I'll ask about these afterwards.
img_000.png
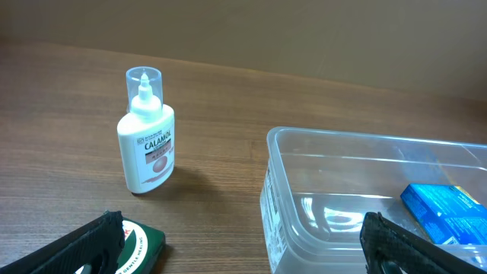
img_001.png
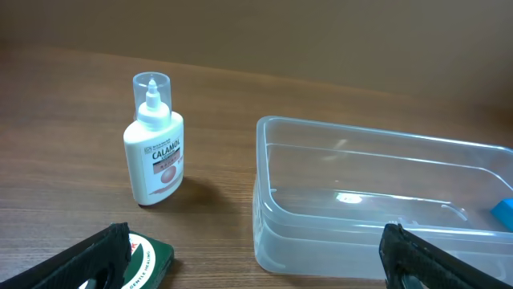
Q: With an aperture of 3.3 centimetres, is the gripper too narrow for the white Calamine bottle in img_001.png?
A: yes
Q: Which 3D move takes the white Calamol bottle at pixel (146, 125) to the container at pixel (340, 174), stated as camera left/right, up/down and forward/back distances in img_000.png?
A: 20.8 centimetres right, then 5.6 centimetres down, then 7.0 centimetres forward
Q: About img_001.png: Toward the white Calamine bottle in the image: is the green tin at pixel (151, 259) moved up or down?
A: up
